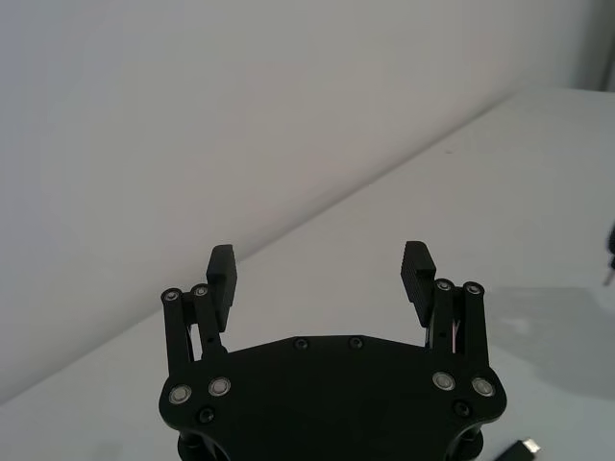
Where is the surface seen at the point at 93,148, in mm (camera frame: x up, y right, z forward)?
(65, -183, 320)

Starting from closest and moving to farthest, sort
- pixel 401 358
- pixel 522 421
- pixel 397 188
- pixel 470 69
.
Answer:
pixel 401 358, pixel 522 421, pixel 397 188, pixel 470 69

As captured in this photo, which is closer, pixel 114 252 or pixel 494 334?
pixel 494 334

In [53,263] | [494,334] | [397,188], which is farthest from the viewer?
[397,188]

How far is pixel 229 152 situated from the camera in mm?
406

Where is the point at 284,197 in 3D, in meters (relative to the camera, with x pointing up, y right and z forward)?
(0.034, -0.030, 0.475)

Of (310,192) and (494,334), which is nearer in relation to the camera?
(494,334)

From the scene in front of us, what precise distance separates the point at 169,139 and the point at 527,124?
51.7 cm

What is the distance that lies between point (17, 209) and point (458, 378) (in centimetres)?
33.9

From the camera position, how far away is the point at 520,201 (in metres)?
0.42

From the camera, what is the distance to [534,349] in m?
0.28

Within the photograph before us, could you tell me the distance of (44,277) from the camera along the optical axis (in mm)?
325

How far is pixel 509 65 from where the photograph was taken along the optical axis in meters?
0.65

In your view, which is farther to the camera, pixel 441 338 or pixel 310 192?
pixel 310 192

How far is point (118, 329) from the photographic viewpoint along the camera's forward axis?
1.275ft

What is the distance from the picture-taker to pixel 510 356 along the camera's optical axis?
276 millimetres

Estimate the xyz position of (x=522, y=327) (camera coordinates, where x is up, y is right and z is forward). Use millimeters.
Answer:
(-81, 166, 293)

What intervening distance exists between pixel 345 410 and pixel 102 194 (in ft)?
1.04

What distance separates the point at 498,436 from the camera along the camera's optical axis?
23.5 cm

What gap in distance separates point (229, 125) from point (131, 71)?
10.5cm

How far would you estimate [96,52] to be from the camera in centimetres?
30.2

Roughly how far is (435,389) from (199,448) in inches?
2.48

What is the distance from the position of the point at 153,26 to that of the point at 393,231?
305mm
